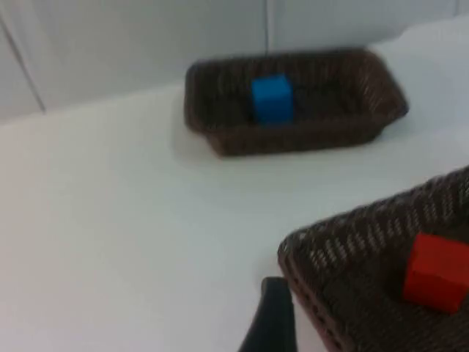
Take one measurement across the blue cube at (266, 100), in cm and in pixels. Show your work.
Real size ≈ 5.3 cm
Edges: (253, 102), (291, 98)
Size in the image = √((291 - 253)² + (102 - 98)²) = 38 px
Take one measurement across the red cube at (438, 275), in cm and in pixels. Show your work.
Real size ≈ 6.5 cm
Edges: (430, 306), (448, 240)
Size in the image = √((448 - 430)² + (306 - 240)²) = 68 px
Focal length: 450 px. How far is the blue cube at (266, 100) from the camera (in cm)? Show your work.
Depth = focal length · real size / size in the image = 450 · 5.3 / 38 = 62.8 cm
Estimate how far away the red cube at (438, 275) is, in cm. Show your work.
Depth = focal length · real size / size in the image = 450 · 6.5 / 68 = 43.0 cm
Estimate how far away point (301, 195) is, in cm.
57.0
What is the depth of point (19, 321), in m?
0.466
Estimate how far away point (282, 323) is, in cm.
9.0
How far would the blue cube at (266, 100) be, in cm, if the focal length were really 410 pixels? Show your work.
Depth = focal length · real size / size in the image = 410 · 5.3 / 38 = 57.2 cm
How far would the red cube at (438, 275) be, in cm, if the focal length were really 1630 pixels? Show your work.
Depth = focal length · real size / size in the image = 1630 · 6.5 / 68 = 155.8 cm
